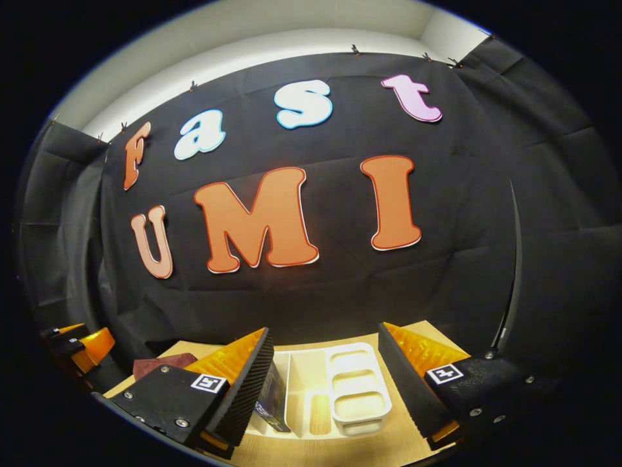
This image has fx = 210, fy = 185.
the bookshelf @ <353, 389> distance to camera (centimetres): 26
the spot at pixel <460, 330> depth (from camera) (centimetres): 58
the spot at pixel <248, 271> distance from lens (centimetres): 60
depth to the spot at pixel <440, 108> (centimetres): 48
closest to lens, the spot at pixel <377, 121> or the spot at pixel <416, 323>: spot at pixel <377, 121>
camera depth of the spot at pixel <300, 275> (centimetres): 59
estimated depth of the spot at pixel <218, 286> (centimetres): 63
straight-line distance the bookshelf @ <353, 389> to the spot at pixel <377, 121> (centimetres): 74
